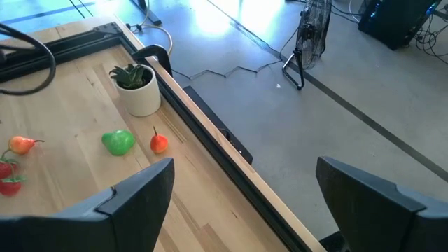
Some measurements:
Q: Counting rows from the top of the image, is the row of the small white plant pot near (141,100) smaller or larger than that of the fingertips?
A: smaller
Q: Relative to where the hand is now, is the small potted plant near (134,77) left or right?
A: left
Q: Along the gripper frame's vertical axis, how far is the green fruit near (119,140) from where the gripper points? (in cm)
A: 11.0 down
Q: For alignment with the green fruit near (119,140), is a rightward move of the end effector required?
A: nope
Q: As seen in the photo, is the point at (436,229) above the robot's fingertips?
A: nope
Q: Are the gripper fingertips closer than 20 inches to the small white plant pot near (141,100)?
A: yep
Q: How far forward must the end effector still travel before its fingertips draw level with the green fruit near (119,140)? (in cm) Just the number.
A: 27.1
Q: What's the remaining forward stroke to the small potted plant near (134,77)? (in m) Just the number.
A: 0.330
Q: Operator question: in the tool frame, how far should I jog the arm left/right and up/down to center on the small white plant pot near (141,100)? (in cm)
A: 17.6 left, then 4.9 down
